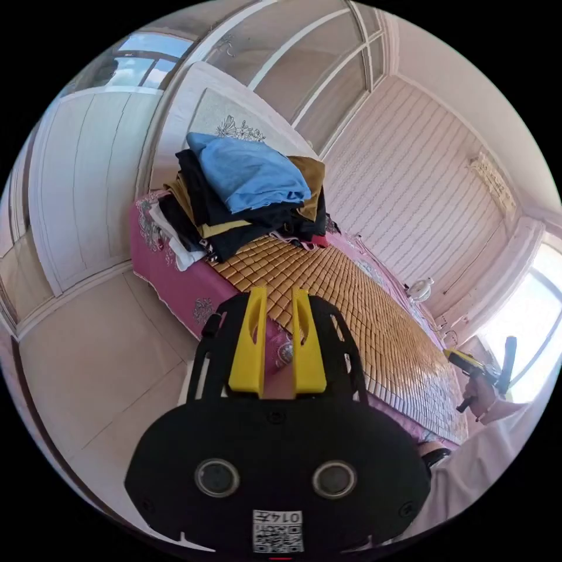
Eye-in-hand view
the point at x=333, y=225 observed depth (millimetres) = 1578
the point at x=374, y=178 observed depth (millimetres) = 1865
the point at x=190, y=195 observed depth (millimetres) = 319
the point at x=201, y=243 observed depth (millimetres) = 406
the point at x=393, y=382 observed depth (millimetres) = 453
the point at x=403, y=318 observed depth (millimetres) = 985
